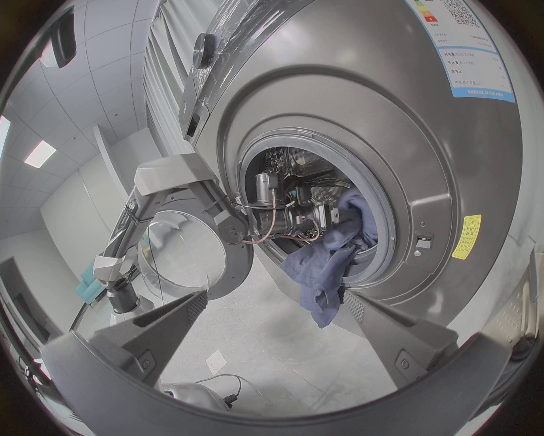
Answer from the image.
nearer of point 173,285 and point 380,292:
Point 380,292.
point 307,207 camera distance:
27.9 centimeters.
line length point 191,166 to point 173,285:
46.2 centimeters.
point 403,244 camera depth:
13.8 centimeters.
